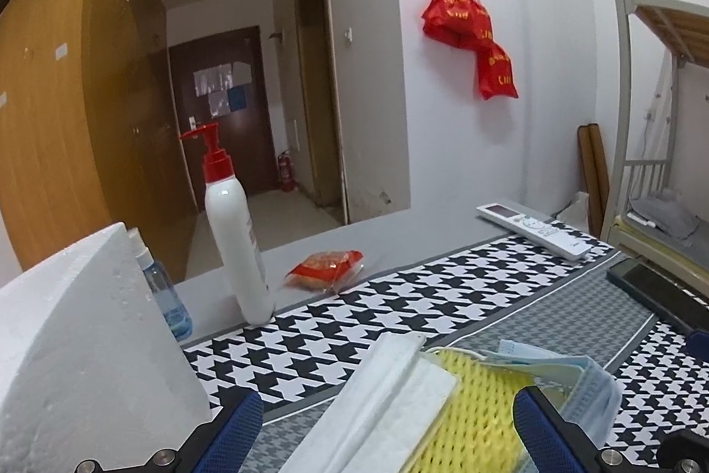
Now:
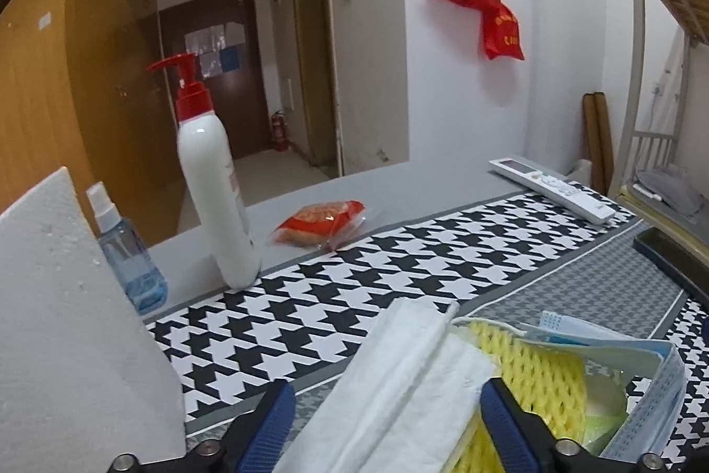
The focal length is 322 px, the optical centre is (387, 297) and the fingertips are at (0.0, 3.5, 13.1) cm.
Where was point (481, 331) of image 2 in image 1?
[448, 356]
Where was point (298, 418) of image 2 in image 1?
[306, 427]
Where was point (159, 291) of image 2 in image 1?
[185, 325]
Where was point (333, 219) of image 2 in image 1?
[336, 267]
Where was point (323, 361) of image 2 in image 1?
[327, 383]
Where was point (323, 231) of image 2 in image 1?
[328, 277]
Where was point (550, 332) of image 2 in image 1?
[505, 356]
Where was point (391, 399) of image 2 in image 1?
[376, 405]
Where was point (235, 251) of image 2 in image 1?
[254, 295]
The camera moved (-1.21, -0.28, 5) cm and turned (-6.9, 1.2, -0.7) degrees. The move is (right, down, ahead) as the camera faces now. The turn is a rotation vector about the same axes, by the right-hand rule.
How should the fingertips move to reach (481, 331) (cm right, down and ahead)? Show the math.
Match in image 1: (448, 356)
Lens distortion: small
Corrected for the turn = (448, 356) rotated by (6.9, -1.2, 0.7) degrees = (440, 317)
Disparity in x = 440 - 481 = -41 px
Pixels from centre = 440 - 387 = 53 px
Depth = (focal length * move right - pixels from centre * move ahead) / disparity = (322 * (-1.21) - 53 * 5) / (-41) = (-389.62 - 265) / (-41) = -654.62 / (-41) = 16.0 cm
Right of the camera: about 4.8 cm
Down from the camera: about 1.8 cm
Offset = (right, down, depth) - fingertips = (4.8, 1.8, 16.0) - (0.0, 3.5, 13.1) = (4.8, -1.7, 2.9) cm
Between the fingers? no
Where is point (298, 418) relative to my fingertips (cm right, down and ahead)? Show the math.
Match in image 1: (306, 427)
Lens distortion: too large to triangulate
Depth: about 16.8 cm
Right of the camera: about -5.0 cm
Down from the camera: about 6.9 cm
Offset = (right, down, depth) - fingertips = (-5.0, 6.9, 16.8) - (0.0, 3.5, 13.1) = (-5.0, 3.4, 3.7) cm
Between the fingers? no
